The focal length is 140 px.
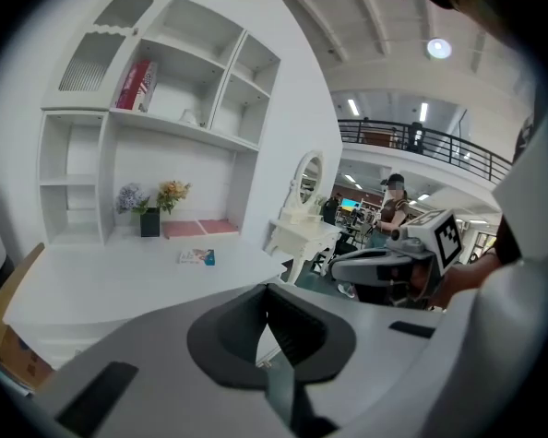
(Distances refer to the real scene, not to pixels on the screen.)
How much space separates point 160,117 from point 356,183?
5704 millimetres

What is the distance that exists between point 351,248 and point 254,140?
220.1 centimetres

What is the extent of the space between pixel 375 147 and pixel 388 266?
182.04 inches

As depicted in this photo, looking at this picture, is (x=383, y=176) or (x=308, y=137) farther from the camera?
(x=383, y=176)

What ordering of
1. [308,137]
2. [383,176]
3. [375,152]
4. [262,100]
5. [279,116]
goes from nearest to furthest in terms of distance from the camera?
[262,100], [279,116], [308,137], [375,152], [383,176]

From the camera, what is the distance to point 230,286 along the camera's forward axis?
0.424m

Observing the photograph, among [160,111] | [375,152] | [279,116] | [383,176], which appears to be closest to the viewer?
[160,111]

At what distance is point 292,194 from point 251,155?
0.782 m

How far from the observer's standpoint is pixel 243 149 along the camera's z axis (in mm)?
759

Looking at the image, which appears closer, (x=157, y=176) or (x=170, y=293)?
(x=170, y=293)

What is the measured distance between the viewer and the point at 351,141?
12.690 ft

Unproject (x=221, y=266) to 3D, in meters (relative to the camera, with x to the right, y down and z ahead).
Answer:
(-0.204, 0.190, 0.509)

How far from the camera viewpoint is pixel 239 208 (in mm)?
856

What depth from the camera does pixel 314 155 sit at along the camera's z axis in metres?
1.501

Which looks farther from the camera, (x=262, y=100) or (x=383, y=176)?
(x=383, y=176)

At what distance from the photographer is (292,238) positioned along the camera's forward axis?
1.247 m

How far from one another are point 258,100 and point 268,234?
1.168 m

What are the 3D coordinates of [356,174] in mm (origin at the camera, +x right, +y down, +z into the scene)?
(2989, -1595, 4544)

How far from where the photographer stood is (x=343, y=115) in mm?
3725

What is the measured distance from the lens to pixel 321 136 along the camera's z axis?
1590 millimetres

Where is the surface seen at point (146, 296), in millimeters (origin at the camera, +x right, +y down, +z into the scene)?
(-344, 213, 261)

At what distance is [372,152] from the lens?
10.906 ft

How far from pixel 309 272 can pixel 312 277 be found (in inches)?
4.03
